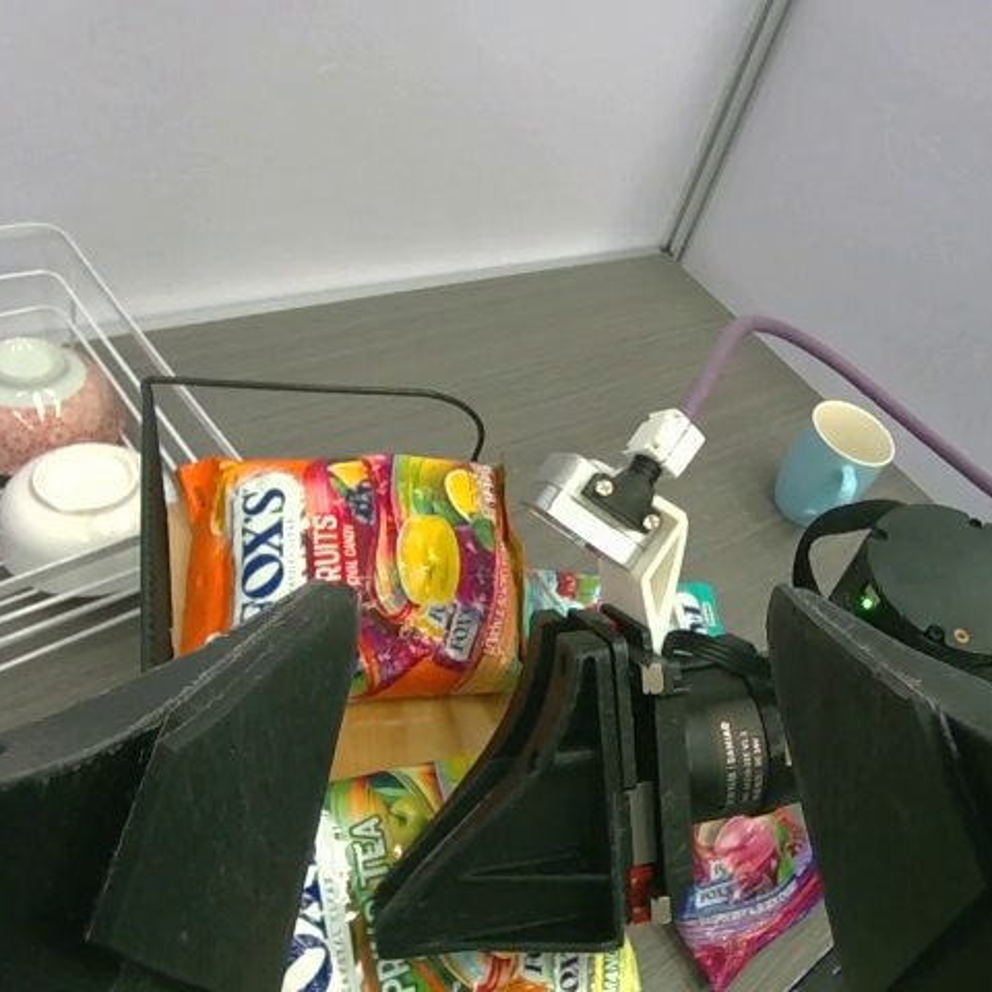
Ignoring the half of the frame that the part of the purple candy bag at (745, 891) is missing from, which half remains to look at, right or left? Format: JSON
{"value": "right"}

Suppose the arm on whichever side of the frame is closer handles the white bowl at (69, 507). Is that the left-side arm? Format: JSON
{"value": "yes"}

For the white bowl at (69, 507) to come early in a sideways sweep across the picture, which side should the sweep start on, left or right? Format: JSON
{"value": "left"}

